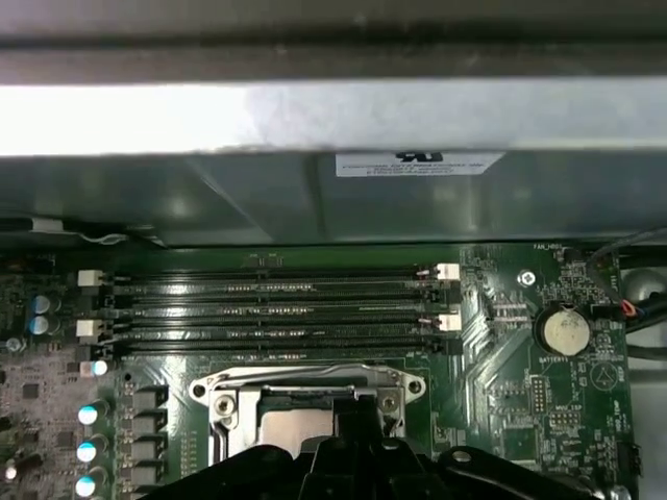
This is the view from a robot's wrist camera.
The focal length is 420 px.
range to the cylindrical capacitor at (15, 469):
166 mm
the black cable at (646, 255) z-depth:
201 mm
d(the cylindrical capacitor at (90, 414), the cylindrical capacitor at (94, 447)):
14 mm
